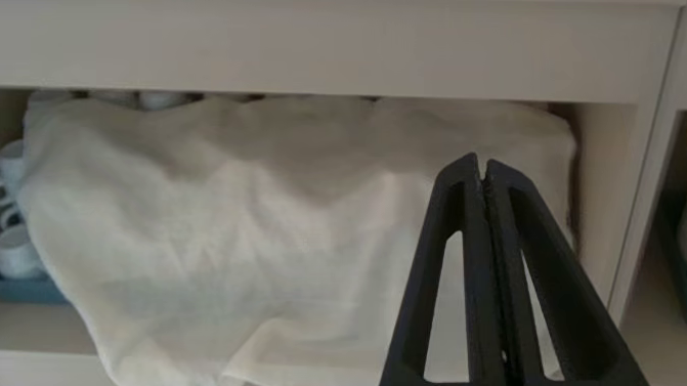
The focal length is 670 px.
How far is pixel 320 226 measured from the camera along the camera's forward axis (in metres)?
0.801

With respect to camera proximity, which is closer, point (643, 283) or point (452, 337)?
point (452, 337)

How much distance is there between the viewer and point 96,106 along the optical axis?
0.944 m

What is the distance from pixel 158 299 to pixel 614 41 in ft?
2.081

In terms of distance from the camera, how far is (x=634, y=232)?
0.627m

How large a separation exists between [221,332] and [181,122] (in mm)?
281

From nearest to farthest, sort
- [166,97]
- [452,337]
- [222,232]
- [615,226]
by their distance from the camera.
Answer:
[615,226] → [452,337] → [222,232] → [166,97]

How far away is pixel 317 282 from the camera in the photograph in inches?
32.61

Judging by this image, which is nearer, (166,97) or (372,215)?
(372,215)

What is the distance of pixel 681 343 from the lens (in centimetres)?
80.3

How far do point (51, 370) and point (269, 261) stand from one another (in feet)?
1.070

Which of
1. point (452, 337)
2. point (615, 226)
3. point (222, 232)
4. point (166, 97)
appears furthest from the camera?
point (166, 97)

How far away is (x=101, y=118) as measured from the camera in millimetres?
926

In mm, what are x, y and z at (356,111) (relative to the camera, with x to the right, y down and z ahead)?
(21, -110, 907)

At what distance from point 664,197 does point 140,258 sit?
2.420 feet

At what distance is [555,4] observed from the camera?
50.2 centimetres

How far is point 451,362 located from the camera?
2.460ft

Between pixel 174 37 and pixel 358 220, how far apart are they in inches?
12.16

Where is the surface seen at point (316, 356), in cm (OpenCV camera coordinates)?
(-3.0, 20.2, 83.3)

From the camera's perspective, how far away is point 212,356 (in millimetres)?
862

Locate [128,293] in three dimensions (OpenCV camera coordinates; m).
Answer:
(-0.267, 0.127, 0.880)

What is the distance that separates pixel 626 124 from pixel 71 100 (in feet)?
2.394

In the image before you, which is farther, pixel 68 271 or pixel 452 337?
pixel 68 271
